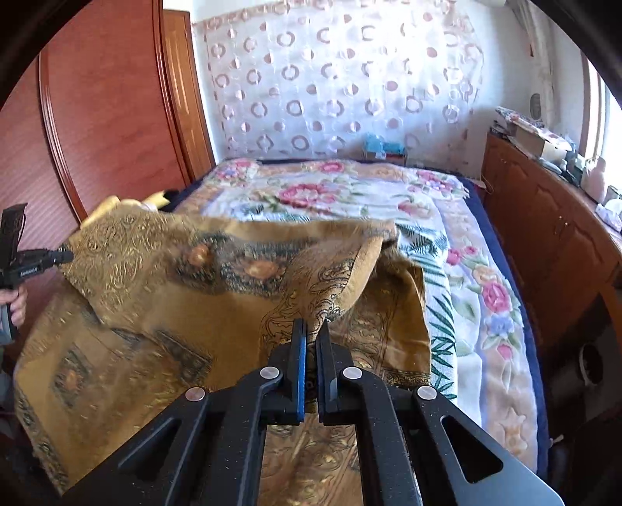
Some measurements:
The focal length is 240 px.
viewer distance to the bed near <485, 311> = 1.8 ft.
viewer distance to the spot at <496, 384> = 1.3 ft.
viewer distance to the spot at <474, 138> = 4.5 ft.
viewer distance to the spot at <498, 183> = 4.1 ft.
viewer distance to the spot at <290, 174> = 3.9 ft.
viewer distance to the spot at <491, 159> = 4.3 ft.
